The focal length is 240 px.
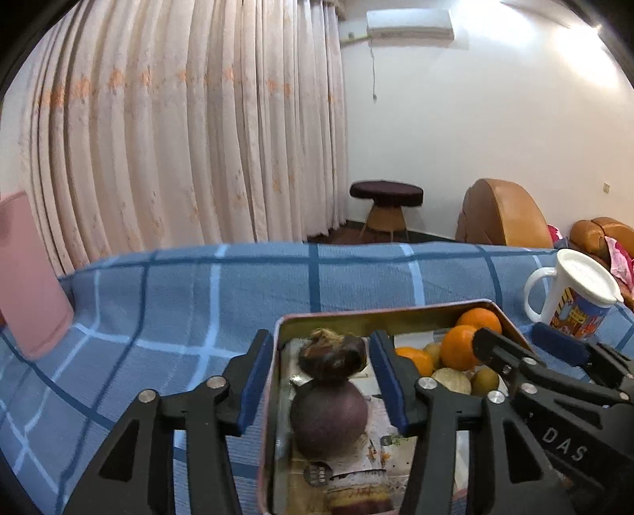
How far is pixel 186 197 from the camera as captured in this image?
3.285 feet

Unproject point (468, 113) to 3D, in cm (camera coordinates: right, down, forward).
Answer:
(134.5, -144.5, 153.7)

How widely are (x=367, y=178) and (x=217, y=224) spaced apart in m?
1.70

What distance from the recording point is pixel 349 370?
11.1 centimetres

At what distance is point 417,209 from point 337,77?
1.54 meters

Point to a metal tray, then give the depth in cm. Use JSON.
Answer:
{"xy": [376, 314], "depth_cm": 19.4}

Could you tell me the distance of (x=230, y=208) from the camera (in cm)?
124.7

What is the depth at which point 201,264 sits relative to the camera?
25.3 cm

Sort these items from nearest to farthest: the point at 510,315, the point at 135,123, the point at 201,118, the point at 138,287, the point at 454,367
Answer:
the point at 454,367 → the point at 510,315 → the point at 138,287 → the point at 135,123 → the point at 201,118

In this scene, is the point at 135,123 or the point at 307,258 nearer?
the point at 307,258

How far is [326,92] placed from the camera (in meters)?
1.70

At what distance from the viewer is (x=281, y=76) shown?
4.034ft

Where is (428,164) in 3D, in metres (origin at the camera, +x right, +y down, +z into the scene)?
(1.042, -1.035, 2.005)

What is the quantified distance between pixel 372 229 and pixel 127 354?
1.99 m

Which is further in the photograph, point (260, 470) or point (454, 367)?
point (454, 367)

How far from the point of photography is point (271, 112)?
1302 mm

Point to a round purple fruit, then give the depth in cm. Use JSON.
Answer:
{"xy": [328, 416], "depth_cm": 11.3}

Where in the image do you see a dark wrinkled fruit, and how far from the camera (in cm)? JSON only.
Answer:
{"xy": [330, 357], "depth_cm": 11.0}

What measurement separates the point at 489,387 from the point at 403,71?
2.56 metres

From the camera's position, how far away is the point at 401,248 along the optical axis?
0.27m
